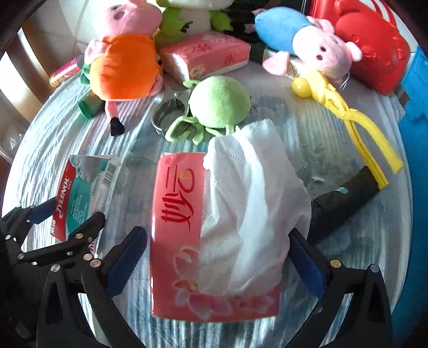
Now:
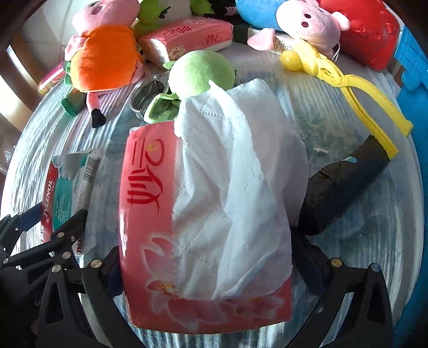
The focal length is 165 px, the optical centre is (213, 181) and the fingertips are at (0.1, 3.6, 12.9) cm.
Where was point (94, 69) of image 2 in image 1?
[115, 78]
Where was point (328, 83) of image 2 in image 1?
[333, 113]
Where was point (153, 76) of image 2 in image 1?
[174, 93]
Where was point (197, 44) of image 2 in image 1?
[216, 64]
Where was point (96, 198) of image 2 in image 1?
[117, 205]
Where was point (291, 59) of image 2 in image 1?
[301, 87]
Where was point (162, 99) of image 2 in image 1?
[184, 121]
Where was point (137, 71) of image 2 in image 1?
[157, 84]
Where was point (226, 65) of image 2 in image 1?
[243, 95]
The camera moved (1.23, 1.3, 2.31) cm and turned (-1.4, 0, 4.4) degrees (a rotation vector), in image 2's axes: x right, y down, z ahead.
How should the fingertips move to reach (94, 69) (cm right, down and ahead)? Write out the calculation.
Match in image 1: (115, 78)
Lens distortion: too large to triangulate
Depth by eye ≈ 12.7 cm
Right of the camera ≈ -14.9 cm
Down from the camera ≈ -13.9 cm
Offset = (right, down, depth) - fingertips = (-14.9, -13.9, 12.7) - (0.1, 3.6, 12.9) = (-15.0, -17.5, -0.2) cm
Between the fingers? no
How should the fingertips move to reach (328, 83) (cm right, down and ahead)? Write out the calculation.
Match in image 1: (333, 113)
Lens distortion: too large to triangulate
Depth by eye ≈ 13.8 cm
Right of the camera ≈ 14.1 cm
Down from the camera ≈ -12.0 cm
Offset = (right, down, depth) - fingertips = (14.1, -12.0, 13.8) - (0.1, 3.6, 12.9) = (14.0, -15.6, 0.9) cm
Between the fingers? no
